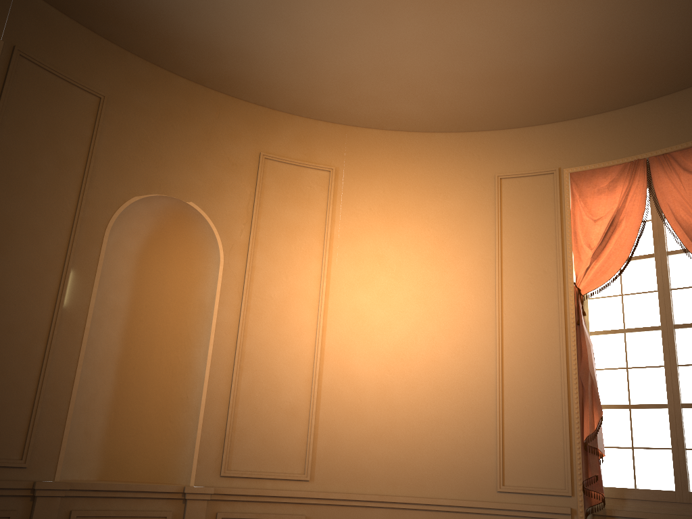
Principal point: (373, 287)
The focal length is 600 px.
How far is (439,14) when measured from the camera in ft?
14.3

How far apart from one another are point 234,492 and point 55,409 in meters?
1.43

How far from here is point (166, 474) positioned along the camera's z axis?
4735mm

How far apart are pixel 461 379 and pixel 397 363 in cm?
57

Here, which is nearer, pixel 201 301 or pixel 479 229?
pixel 201 301

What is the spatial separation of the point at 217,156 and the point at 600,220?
337 centimetres

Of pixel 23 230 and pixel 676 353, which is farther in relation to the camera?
pixel 676 353

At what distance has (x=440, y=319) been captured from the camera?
17.4ft

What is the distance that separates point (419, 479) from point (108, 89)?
401cm

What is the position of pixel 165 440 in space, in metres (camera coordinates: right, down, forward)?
(-1.68, 1.23, 4.82)

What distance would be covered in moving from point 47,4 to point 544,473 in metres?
5.21

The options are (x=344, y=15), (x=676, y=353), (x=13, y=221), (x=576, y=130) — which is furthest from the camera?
(x=576, y=130)

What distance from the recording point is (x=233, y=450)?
15.5 feet

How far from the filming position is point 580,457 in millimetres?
4660

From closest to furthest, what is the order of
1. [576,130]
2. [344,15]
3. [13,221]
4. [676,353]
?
1. [13,221]
2. [344,15]
3. [676,353]
4. [576,130]

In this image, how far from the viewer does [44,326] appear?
13.6 feet

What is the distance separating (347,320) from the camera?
5.27m

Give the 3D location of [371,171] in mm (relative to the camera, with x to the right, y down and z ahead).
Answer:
(-22, -1099, 5715)

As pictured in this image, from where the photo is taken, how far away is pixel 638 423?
4728mm

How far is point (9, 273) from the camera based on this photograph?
4.00 metres

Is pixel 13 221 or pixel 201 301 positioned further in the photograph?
pixel 201 301

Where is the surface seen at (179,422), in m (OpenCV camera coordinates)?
(-1.57, 1.09, 4.84)

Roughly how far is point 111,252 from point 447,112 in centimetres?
317
